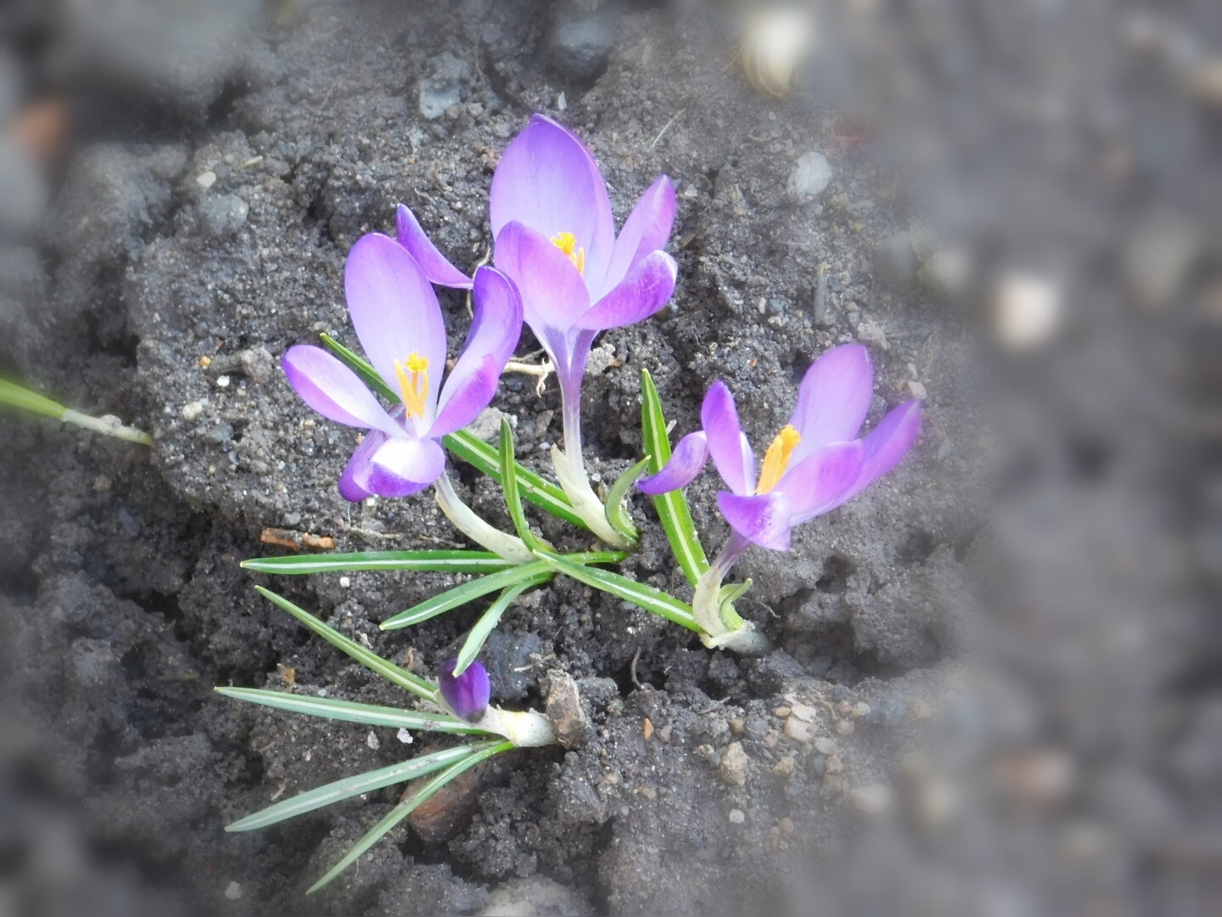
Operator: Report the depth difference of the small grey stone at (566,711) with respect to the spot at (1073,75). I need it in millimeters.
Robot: It's 118 millimeters deeper.
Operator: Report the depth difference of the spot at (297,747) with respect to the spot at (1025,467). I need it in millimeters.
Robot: It's 132 millimeters deeper.
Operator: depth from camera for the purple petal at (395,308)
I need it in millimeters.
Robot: The purple petal at (395,308) sits about 234 millimeters away.
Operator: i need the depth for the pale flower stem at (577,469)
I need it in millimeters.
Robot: 270 millimeters, roughly.
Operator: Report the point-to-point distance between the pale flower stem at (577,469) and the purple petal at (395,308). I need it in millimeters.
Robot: About 55 millimeters, straight-line.
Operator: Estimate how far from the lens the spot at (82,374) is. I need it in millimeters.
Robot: Looks like 299 millimeters.
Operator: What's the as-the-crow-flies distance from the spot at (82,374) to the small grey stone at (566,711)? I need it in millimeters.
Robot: ~136 millimeters
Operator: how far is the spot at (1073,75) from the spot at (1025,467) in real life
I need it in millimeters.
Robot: Roughly 43 millimeters in a straight line.
